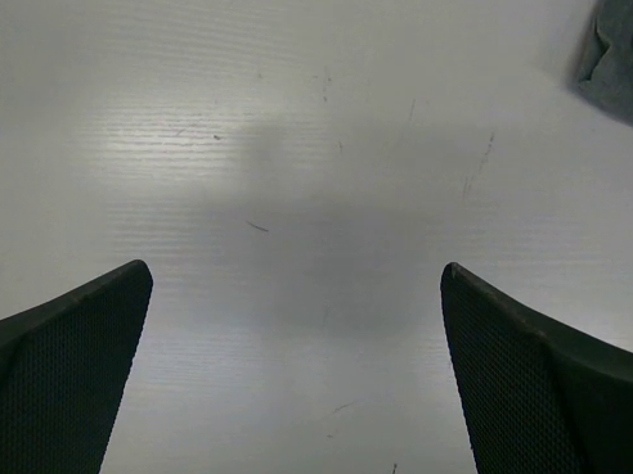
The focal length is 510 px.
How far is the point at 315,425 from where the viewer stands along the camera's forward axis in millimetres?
325

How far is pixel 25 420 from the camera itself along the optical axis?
0.087m

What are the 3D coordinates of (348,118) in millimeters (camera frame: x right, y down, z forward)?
(19, -70, 296)

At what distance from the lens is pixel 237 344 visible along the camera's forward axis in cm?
31.1

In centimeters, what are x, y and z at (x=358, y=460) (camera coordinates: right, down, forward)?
(2.7, 14.5, 33.2)

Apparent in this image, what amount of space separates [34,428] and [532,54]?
314mm

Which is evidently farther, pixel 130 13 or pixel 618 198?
pixel 618 198

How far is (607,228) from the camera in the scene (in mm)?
325

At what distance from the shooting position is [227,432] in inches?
12.57

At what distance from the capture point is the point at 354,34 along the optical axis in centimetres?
28.9

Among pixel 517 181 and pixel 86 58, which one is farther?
pixel 517 181

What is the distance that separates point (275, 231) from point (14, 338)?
21.7cm

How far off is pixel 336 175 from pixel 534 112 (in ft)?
0.424

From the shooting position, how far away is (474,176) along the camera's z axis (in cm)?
31.0

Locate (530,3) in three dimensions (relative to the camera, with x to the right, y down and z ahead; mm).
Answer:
(129, -141, 297)

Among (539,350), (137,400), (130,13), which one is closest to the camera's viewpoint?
(539,350)

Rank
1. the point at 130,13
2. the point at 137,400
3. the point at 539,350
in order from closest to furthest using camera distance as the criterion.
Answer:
the point at 539,350, the point at 130,13, the point at 137,400

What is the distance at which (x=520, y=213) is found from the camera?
1.041 ft

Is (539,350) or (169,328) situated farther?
(169,328)

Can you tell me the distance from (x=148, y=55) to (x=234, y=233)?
0.112m

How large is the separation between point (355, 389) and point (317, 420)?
31 mm

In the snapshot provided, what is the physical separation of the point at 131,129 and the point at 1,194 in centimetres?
8.2

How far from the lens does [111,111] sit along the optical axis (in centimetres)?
28.1
